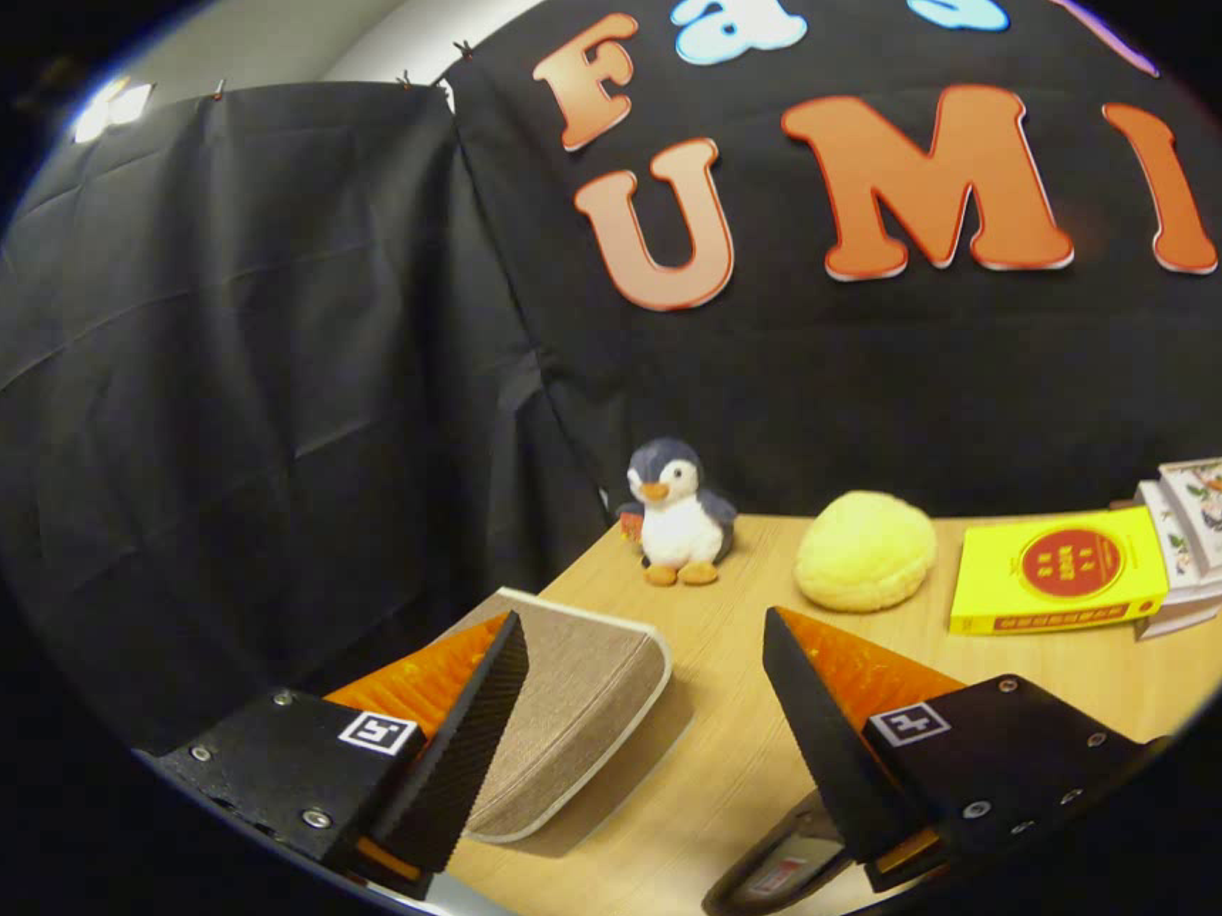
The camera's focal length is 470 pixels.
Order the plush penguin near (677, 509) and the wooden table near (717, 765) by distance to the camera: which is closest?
the wooden table
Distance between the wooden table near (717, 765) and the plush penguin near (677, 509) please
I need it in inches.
14.9 in
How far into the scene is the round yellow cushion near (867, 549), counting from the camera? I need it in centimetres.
44.4 cm
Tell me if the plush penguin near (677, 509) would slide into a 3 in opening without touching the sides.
no
